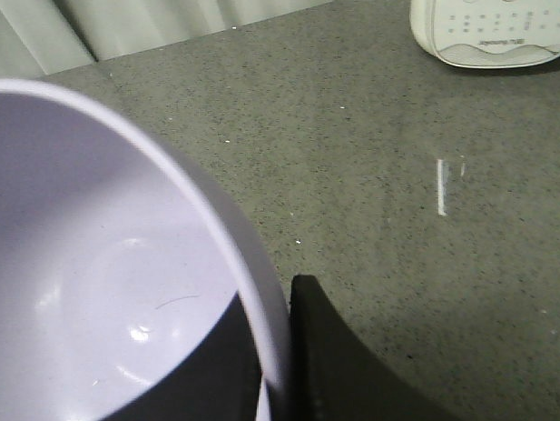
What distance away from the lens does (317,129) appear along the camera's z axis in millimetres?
548

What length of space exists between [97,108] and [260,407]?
7.2 cm

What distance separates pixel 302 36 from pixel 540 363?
1.699 ft

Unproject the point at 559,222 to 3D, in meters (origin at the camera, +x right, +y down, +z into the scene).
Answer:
(0.251, 0.010, 0.408)

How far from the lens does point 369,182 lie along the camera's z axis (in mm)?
483

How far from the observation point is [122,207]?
151mm

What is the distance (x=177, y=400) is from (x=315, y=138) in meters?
0.491

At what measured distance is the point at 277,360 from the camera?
8.5 cm

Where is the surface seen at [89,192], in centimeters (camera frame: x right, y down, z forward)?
(-6.3, -0.6, 15.0)

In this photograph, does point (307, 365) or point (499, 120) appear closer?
point (307, 365)

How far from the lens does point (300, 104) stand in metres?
0.581

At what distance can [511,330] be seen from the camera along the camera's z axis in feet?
1.204

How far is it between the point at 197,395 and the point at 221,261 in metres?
0.073

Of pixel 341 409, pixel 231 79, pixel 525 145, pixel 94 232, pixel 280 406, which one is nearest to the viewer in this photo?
pixel 341 409

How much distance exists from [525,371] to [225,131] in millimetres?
417

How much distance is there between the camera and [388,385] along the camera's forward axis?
0.233 feet

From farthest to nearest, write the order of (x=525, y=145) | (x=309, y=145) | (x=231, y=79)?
1. (x=231, y=79)
2. (x=309, y=145)
3. (x=525, y=145)

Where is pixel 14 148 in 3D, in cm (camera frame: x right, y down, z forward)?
(-7.6, -1.8, 13.0)

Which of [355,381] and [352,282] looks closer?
[355,381]

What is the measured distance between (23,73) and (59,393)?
2.637 ft

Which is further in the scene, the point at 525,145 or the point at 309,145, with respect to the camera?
the point at 309,145

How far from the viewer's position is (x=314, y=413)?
64mm

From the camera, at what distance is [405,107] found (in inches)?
21.00
